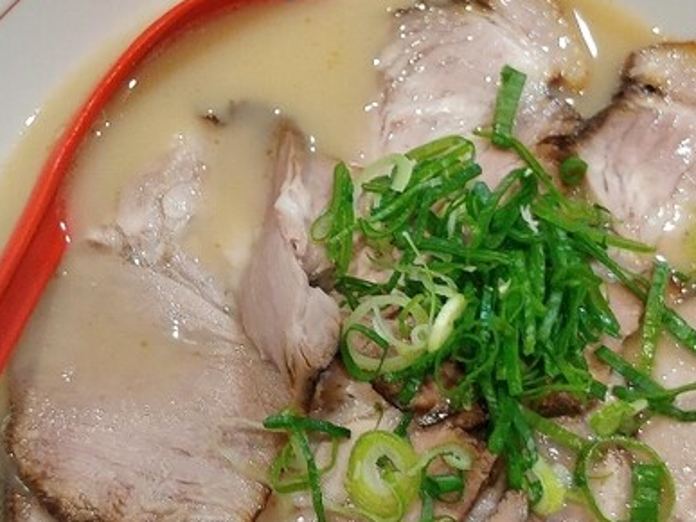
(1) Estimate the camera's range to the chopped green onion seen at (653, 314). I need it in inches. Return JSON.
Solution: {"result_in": 11.1}
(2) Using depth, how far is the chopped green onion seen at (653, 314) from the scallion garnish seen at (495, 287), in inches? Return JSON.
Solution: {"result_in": 1.3}
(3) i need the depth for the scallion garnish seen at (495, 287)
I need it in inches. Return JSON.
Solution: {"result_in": 10.7}
